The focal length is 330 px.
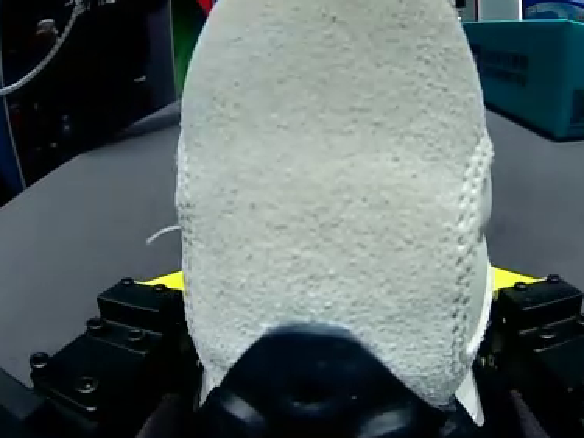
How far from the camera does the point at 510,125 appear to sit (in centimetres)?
34.7

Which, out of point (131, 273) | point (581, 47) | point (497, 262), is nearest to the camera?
point (497, 262)

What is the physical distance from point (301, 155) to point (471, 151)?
0.106 ft

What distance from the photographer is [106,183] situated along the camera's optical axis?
0.292 meters

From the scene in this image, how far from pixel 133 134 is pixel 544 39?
1.881 ft

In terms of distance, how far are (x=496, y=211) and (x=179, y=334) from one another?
0.655ft

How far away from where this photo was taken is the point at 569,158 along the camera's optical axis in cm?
24.2

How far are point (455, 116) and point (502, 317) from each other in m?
0.055

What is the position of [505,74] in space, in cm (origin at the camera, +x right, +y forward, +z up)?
(30.3, 36.5, 19.6)

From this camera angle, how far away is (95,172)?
321mm

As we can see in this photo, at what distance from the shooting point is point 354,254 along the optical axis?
0.057 metres

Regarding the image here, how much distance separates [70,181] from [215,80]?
333 mm

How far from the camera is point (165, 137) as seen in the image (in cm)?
42.1

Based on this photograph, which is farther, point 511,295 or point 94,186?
point 94,186

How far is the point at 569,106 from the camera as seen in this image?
0.256 metres

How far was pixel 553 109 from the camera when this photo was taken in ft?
0.901

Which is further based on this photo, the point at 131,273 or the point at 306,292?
the point at 131,273

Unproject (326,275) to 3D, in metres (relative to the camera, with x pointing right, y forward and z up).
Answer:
(0.006, 0.058, -0.010)

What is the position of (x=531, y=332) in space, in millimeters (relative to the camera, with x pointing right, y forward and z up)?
(53, 60, -31)

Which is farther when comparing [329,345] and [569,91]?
[569,91]

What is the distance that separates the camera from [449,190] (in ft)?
0.181

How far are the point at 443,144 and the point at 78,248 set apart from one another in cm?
22.6

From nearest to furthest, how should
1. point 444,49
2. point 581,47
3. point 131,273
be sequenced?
point 444,49 → point 131,273 → point 581,47
